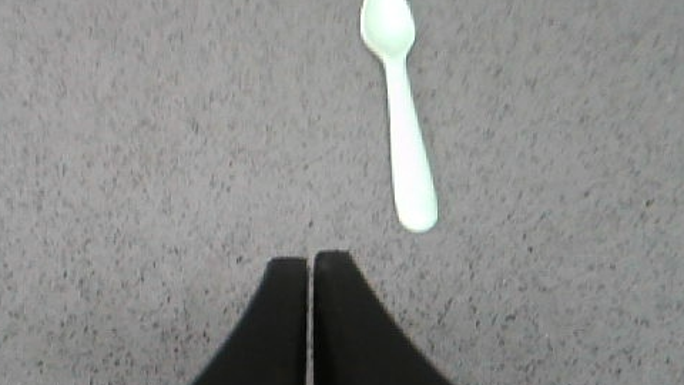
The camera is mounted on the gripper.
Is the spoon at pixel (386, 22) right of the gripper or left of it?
Right.
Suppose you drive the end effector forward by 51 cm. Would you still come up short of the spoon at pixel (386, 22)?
No.
